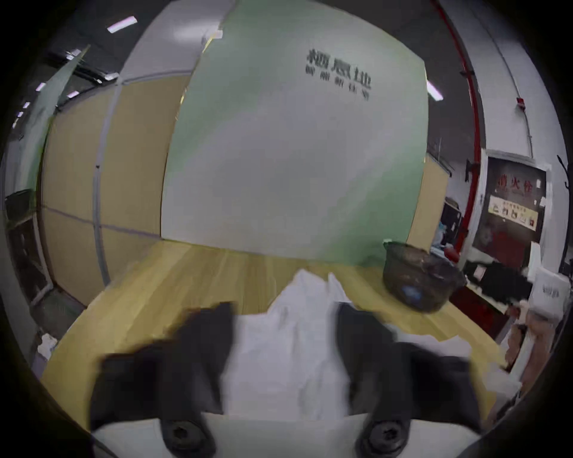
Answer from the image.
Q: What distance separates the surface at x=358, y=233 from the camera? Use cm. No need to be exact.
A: 69 cm.
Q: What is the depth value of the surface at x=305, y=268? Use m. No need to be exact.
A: 0.61 m.
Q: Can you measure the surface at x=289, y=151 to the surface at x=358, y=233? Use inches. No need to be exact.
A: 17 in.
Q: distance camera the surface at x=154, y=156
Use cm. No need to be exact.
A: 47 cm.
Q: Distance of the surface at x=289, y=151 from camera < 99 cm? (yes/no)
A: Yes.
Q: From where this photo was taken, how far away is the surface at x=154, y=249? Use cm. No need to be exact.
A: 49 cm.
